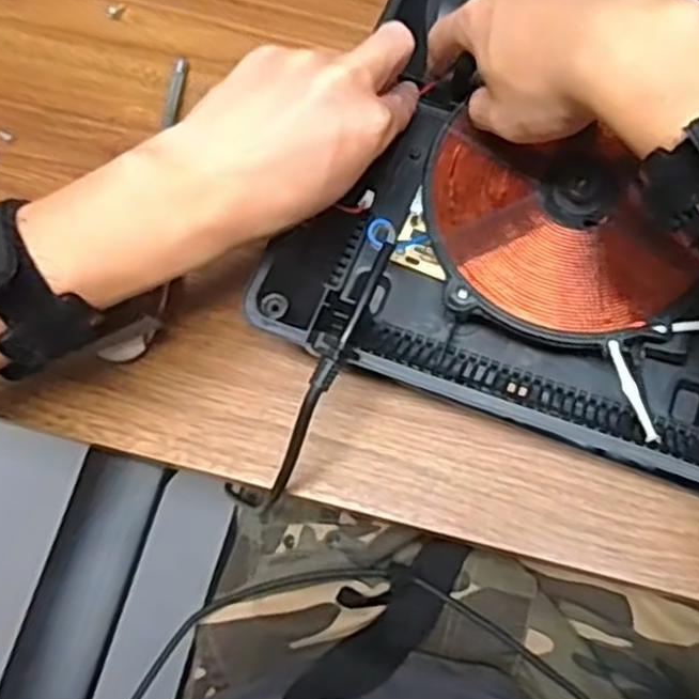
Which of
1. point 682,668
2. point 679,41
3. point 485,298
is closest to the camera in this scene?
point 679,41

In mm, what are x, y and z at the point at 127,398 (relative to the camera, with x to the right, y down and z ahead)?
(-113, 25, 473)

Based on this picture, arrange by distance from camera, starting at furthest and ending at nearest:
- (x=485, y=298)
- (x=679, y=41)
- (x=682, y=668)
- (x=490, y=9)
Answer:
(x=682, y=668), (x=485, y=298), (x=490, y=9), (x=679, y=41)

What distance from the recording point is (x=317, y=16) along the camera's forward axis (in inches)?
21.11

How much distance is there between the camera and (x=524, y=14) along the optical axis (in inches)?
13.37

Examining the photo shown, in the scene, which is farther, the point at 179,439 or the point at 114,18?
the point at 114,18

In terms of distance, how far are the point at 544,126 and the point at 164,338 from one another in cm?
23.8

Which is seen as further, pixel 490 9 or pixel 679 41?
pixel 490 9

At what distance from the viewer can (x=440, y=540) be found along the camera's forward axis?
1.861 ft

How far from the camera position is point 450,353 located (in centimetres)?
44.1

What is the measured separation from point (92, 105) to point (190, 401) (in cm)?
19.9

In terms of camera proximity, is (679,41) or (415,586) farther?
(415,586)

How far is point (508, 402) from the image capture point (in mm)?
438

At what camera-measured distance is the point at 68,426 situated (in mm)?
475

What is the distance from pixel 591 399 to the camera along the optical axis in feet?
1.383

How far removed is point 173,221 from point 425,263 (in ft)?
0.471

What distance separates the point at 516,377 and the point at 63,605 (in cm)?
30.2

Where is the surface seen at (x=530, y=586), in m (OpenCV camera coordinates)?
(0.121, 0.155, 0.545)

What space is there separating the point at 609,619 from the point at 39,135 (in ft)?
1.532

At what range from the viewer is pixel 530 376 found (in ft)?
1.419

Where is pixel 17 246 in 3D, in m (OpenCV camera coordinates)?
(-0.122, -0.040, 0.344)

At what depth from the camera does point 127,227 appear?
35.3 centimetres

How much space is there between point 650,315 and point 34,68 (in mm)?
396
